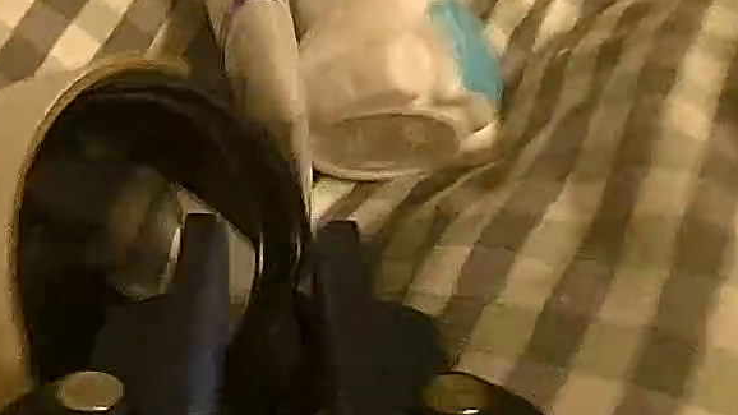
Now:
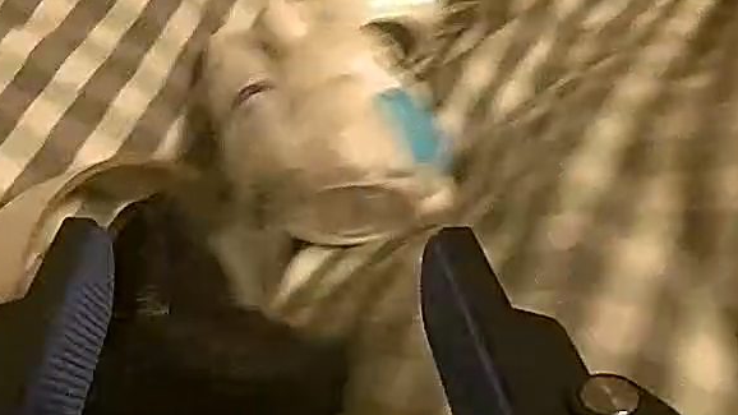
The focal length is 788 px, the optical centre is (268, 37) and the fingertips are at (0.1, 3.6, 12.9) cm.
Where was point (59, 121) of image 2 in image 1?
[29, 11]
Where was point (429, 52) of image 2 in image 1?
out of view
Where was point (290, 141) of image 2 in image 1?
[309, 52]
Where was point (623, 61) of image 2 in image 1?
out of view
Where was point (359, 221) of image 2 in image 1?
[384, 154]
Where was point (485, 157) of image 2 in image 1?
[533, 87]
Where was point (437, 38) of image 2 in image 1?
out of view
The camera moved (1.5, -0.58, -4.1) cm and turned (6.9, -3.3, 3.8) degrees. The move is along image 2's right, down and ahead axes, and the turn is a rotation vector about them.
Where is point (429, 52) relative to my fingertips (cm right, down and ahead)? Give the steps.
Same point in image 1: out of view, so can't triangulate
Estimated depth ≈ 26.6 cm
Right of the camera = (x - centre x) · depth / focal length = (429 - 268) · 26.6 / 788 = 5.4 cm
Down from the camera = (y - centre y) · depth / focal length = (52 - 37) · 26.6 / 788 = 0.5 cm
Offset = (right, down, depth) - fingertips = (5.4, 0.5, 26.6) - (0.1, 3.6, 12.9) = (5.3, -3.1, 13.7) cm
If I closed now, would that point be between the fingertips? no
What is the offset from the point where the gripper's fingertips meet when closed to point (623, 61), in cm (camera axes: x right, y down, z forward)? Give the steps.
Same point in image 1: out of view, so can't triangulate
Estimated depth ≈ 20.9 cm
Right of the camera ≈ 10.2 cm
Down from the camera ≈ 0.7 cm
Offset = (right, down, depth) - fingertips = (10.2, 0.7, 20.9) - (0.1, 3.6, 12.9) = (10.1, -2.9, 8.0) cm
If I closed now, would that point be between the fingertips? no
